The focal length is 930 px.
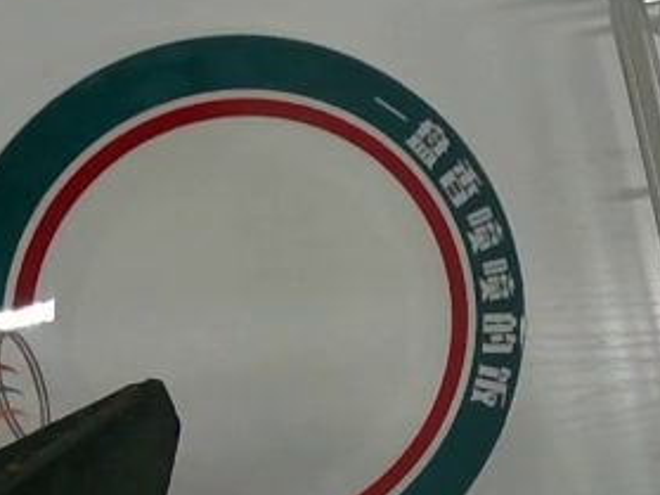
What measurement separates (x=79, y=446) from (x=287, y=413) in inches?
8.45

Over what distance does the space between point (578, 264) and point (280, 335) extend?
0.110 metres

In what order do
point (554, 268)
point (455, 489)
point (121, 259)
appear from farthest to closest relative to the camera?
point (121, 259) → point (554, 268) → point (455, 489)

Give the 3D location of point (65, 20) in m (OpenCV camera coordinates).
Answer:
(-0.097, -0.085, 0.370)

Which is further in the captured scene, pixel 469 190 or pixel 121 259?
pixel 121 259

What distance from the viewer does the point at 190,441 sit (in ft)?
1.101

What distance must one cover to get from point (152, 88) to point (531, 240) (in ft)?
0.476

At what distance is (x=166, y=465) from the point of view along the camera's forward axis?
151 millimetres

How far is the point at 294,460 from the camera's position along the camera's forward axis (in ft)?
1.080

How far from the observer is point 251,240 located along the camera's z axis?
1.124 ft

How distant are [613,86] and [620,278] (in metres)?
0.072

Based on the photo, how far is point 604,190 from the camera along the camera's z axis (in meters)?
0.328

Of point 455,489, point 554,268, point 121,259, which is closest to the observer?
point 455,489

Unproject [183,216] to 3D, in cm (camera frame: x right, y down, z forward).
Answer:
(-5.1, -1.1, 34.7)

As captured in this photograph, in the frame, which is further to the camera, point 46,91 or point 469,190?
point 46,91

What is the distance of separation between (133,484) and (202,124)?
225 millimetres

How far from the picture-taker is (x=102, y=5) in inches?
14.53

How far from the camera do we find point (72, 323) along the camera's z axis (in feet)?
1.135

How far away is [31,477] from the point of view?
4.29 inches

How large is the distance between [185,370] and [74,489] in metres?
0.222

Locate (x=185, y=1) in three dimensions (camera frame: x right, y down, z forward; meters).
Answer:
(-0.052, -0.092, 0.364)

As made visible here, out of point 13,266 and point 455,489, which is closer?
point 455,489

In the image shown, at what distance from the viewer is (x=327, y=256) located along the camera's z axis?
33.8cm
